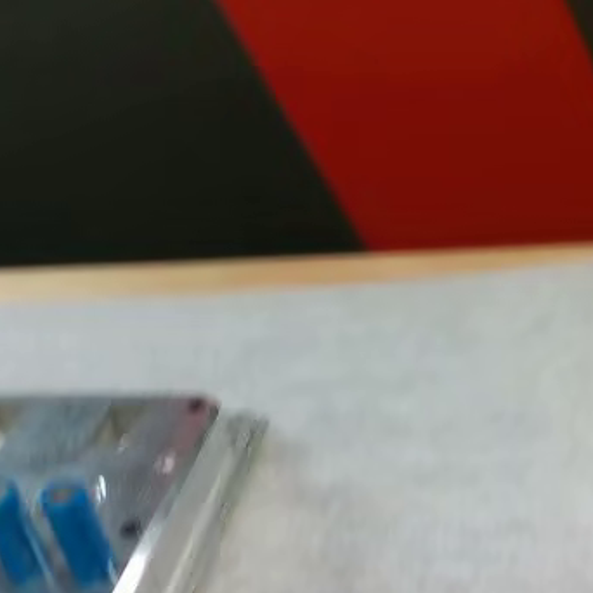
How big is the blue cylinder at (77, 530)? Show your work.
Real span ≈ 4.5 cm
Edge pixels: (57, 483), (100, 581)
Span in the image = √((100 - 57)² + (581 - 483)²) = 107 px
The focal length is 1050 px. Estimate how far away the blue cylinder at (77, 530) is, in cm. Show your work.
Depth = focal length × real span / span in the image = 1050 × 4.5 / 107 = 44.2 cm
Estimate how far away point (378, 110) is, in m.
1.016
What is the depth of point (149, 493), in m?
0.490
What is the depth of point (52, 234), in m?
1.147
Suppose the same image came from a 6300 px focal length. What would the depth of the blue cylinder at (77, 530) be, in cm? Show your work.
Depth = focal length × real span / span in the image = 6300 × 4.5 / 107 = 265.0 cm
